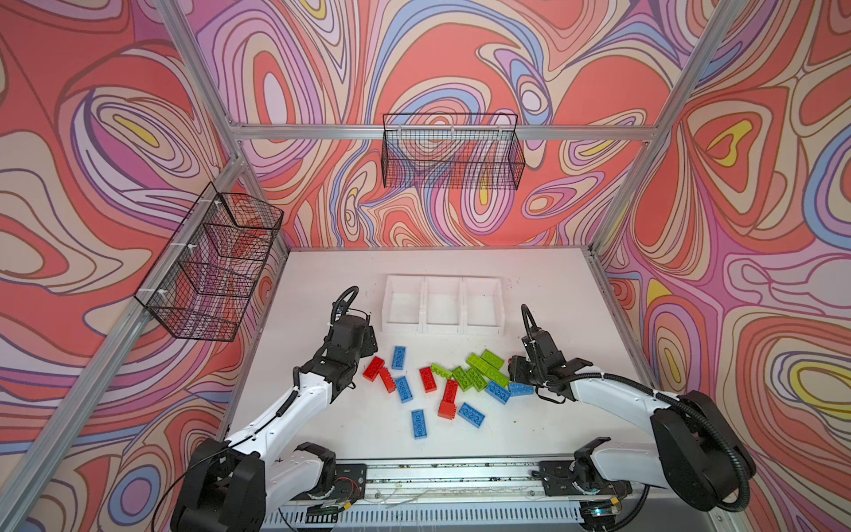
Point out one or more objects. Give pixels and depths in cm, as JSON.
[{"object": "blue lego", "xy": [399, 354], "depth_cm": 94.3}, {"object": "green lego left small", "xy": [446, 374], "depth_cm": 89.6}, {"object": "blue lego", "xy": [405, 393], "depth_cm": 86.1}, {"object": "blue lego", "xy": [419, 422], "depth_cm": 81.8}, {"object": "blue lego under pile", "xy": [498, 393], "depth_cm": 86.8}, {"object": "blue lego", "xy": [466, 411], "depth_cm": 83.5}]
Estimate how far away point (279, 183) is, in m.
1.06
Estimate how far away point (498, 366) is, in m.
0.93
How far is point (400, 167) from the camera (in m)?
1.04
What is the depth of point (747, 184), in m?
0.68
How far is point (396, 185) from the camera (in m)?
1.09
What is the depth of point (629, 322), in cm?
109.0
